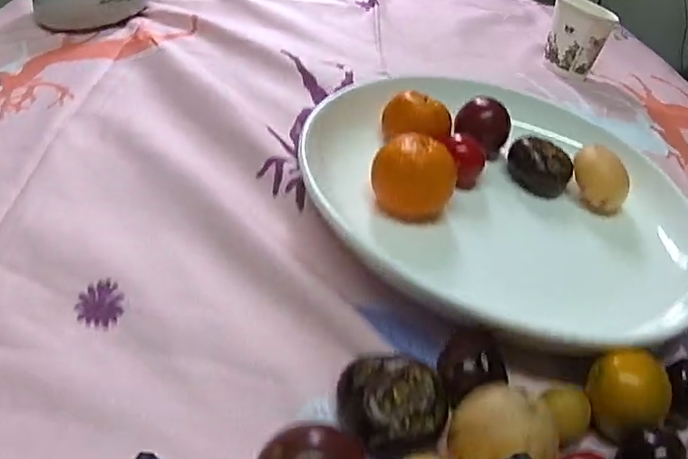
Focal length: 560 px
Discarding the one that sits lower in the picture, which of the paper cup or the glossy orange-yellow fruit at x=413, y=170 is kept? the paper cup
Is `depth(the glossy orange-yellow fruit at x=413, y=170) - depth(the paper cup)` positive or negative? negative
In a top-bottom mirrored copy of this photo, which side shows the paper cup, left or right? right
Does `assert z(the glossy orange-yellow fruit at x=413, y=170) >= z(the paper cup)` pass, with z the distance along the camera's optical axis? no
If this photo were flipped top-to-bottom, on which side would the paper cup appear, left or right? right
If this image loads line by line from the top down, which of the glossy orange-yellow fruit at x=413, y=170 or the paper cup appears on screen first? the paper cup
